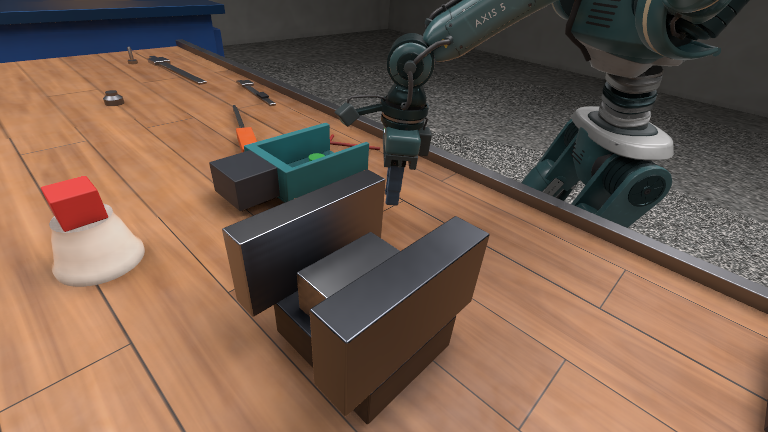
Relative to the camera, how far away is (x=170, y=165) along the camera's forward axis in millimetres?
799

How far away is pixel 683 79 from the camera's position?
4696 millimetres

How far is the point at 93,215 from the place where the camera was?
1.653 ft

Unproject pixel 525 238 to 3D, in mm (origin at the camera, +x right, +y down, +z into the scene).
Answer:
(246, 39, 671)

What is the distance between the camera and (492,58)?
19.373 ft

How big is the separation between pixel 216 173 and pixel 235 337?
31.7 centimetres

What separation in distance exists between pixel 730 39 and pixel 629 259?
5404 mm

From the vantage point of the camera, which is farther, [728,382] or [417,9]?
[417,9]

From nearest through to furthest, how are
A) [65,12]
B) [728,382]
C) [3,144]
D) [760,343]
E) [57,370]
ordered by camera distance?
[57,370] < [728,382] < [760,343] < [3,144] < [65,12]

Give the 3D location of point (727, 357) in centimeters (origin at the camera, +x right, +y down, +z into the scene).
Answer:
(43.5, 17.9, 49.0)

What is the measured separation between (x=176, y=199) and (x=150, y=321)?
28.7 centimetres

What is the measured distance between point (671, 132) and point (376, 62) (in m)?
3.467

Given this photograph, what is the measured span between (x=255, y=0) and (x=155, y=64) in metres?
4.889

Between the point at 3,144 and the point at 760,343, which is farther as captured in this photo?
the point at 3,144

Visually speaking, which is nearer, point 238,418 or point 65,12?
point 238,418

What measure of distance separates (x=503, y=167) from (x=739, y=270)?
1.429 m

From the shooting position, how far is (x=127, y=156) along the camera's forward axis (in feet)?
2.685

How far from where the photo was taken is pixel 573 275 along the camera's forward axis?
0.600 metres

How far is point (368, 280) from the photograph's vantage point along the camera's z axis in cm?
33.4

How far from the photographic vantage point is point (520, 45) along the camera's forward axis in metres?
5.881

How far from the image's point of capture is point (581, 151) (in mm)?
1018

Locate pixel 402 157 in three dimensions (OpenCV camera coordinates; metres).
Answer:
(0.026, -0.082, 0.542)

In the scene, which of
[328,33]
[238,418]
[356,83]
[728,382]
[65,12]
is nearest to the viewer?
[238,418]
